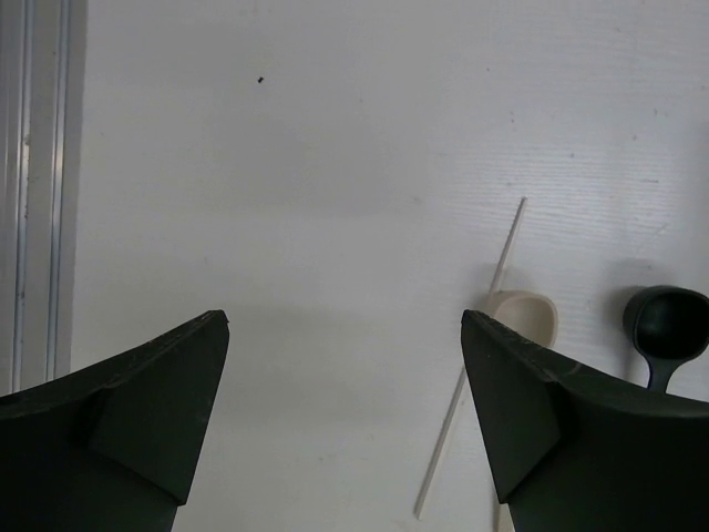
**From this vantage point, how far off is the surface at (x=23, y=452)?
(a) 12.1 cm
(b) 6.1 cm
(c) 48.4 cm
(d) 24.2 cm**
(b)

**how far away is the pale stick at (x=448, y=426) from the camera in this shot
(a) 14.9 cm
(b) 29.8 cm
(c) 7.4 cm
(d) 3.7 cm**
(b)

**please estimate depth for the black spoon at (x=667, y=333)
(a) 89.7 cm
(b) 48.8 cm
(c) 26.6 cm**
(c)

**From the camera's point of view, is the surface at (x=168, y=470) or the beige spoon at (x=523, y=318) farther away?
(a) the surface at (x=168, y=470)
(b) the beige spoon at (x=523, y=318)**
(b)

